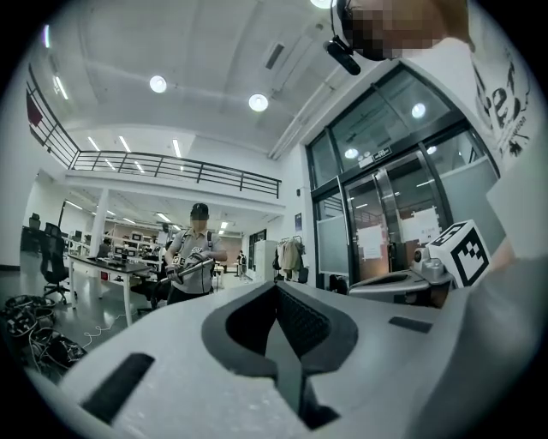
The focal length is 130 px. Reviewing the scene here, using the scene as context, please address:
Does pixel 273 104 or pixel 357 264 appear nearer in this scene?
pixel 357 264

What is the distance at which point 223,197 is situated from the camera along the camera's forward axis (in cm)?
346.8

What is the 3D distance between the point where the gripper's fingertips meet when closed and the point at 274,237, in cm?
473.1

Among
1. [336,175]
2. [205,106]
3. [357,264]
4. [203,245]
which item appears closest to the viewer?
[203,245]

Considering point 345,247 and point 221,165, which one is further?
point 221,165

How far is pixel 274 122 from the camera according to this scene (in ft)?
12.514

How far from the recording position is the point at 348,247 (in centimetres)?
230.5

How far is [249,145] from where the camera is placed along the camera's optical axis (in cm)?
443.0

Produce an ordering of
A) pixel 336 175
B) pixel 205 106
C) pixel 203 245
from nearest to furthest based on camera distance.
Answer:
1. pixel 203 245
2. pixel 336 175
3. pixel 205 106

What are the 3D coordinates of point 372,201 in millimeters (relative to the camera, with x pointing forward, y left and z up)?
(2000, -1799, 309)

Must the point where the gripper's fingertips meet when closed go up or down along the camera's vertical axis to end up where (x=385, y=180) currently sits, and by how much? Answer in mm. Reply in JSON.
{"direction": "up", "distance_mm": 704}

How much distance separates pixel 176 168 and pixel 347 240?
4.854 meters

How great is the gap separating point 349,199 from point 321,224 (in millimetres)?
984

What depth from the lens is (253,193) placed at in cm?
382.4

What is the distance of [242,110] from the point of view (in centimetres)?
337.5

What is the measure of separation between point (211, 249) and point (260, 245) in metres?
3.461

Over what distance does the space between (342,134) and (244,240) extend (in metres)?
7.042

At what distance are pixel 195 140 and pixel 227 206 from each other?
2837 millimetres

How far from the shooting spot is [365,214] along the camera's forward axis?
6.983 feet

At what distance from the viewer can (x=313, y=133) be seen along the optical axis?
3.534 metres

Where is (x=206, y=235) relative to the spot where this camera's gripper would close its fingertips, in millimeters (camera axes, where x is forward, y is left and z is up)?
(1054, 661, -115)

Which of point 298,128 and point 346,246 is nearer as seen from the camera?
point 346,246

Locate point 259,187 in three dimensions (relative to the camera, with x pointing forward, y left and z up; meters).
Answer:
(4.330, 0.484, 1.054)

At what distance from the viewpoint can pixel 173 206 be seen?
356.5 centimetres

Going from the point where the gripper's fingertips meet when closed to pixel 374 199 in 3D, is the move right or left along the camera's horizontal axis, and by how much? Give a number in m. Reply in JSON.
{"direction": "right", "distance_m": 1.808}

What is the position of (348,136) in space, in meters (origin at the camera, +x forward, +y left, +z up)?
(2.632, -1.865, 2.027)

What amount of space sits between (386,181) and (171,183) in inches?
187.69
